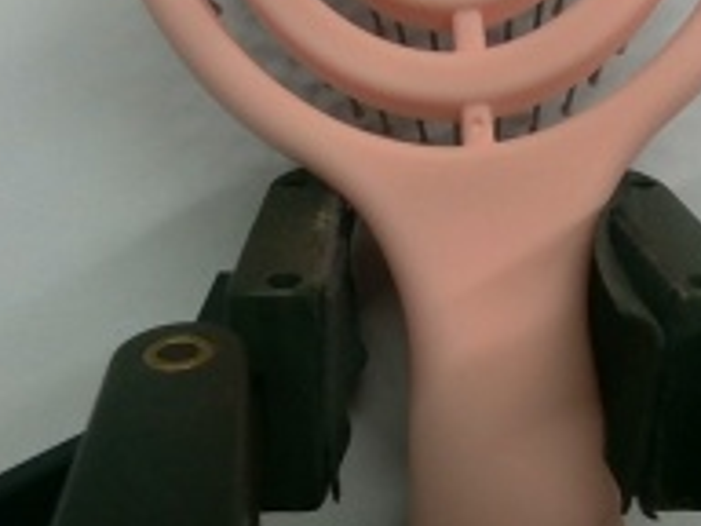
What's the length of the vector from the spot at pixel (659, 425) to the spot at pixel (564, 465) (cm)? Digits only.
1.1
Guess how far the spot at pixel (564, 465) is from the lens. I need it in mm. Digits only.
77
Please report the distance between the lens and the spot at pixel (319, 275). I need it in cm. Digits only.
7.3
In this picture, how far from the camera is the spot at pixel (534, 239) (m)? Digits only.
0.079
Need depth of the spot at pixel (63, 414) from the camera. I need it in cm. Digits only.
10.9
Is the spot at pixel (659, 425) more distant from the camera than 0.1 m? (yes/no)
no
